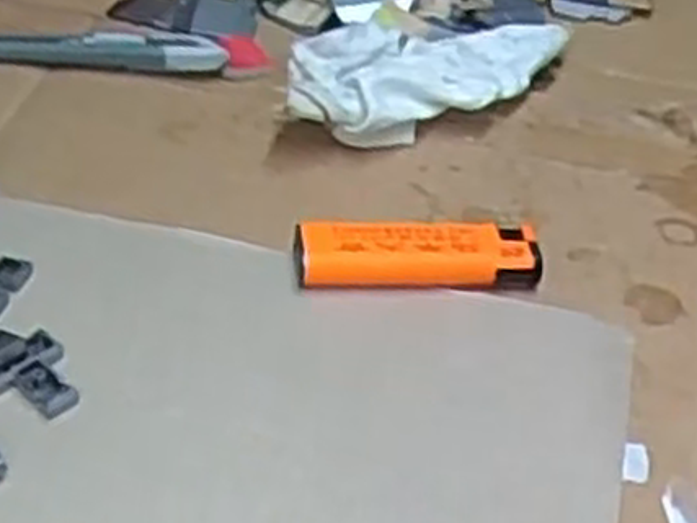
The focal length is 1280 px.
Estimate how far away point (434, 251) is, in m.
0.418
